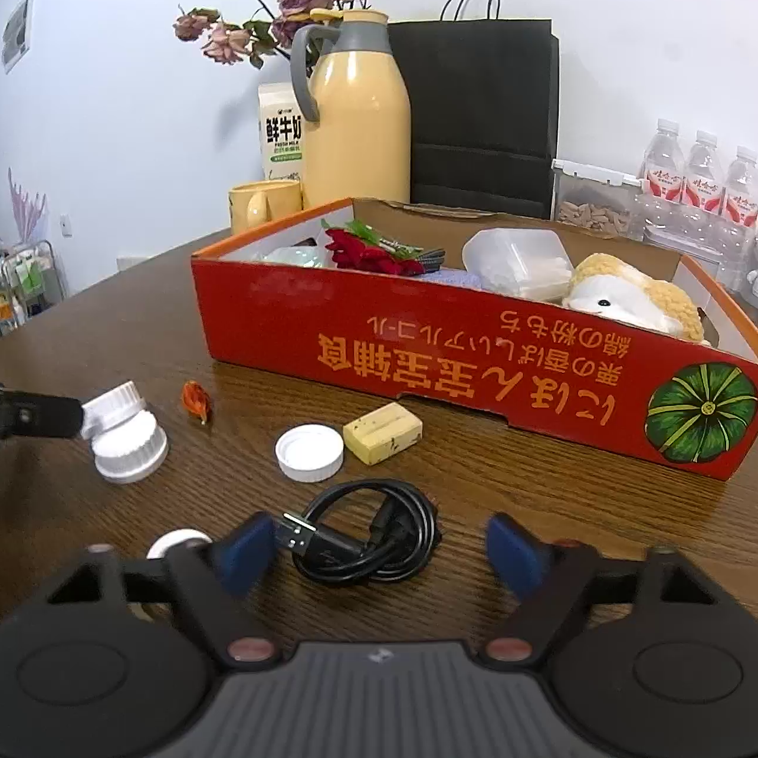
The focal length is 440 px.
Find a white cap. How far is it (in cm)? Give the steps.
Location: (310, 453)
Edges: (275, 453), (343, 453)
Size in the image = 343 - 275 = 68 px
Actual size ~ 3.1 cm
Distance from the camera = focal length * actual size / size in the image = 440 * 3.1 / 68 = 20.1 cm
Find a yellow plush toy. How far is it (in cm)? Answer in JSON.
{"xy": [609, 288], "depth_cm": 21.0}
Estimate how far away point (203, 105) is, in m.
0.742
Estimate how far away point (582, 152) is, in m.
0.523
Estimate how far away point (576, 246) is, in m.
0.341
